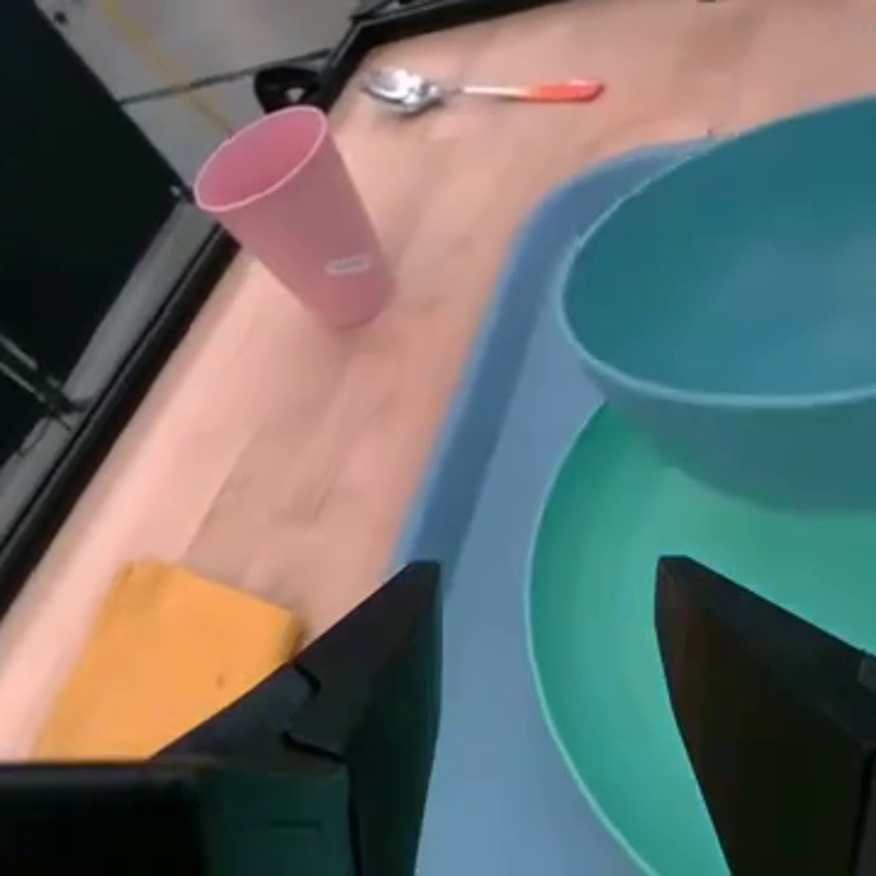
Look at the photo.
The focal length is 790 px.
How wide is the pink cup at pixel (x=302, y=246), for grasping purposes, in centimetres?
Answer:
7.0 centimetres
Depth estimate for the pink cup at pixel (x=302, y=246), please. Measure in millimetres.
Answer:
429 millimetres
